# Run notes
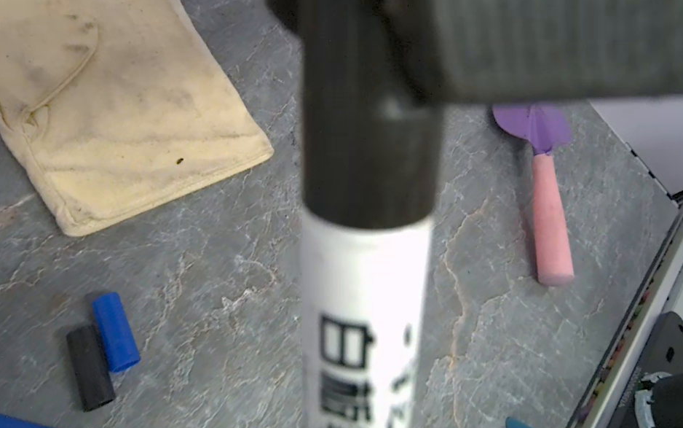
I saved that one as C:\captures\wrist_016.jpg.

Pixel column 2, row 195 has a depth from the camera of 25 centimeters.
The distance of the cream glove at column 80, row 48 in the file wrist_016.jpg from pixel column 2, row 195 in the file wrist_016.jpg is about 9 centimeters.
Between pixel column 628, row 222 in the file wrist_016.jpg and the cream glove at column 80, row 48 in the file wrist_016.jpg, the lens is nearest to the cream glove at column 80, row 48 in the file wrist_016.jpg.
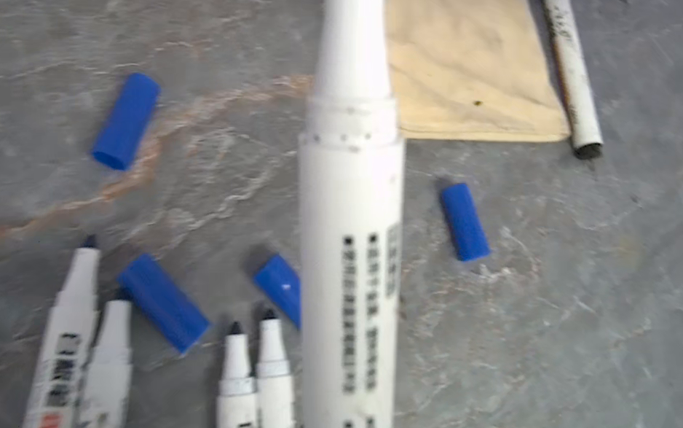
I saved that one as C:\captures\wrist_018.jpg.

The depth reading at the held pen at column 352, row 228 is 6 centimeters.
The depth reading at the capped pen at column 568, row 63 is 29 centimeters.
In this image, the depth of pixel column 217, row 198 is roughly 20 centimeters.
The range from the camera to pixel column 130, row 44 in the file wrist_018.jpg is 20 centimeters.
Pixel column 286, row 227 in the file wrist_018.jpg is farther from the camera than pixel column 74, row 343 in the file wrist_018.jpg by 5 centimeters.
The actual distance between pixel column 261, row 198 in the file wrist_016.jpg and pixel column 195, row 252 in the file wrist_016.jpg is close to 5 centimeters.
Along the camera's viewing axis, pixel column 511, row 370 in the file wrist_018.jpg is 23 centimeters out.
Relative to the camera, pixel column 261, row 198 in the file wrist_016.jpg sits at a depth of 31 centimeters.
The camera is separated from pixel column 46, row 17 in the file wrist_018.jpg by 19 centimeters.
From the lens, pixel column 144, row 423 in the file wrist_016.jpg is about 24 centimeters away.
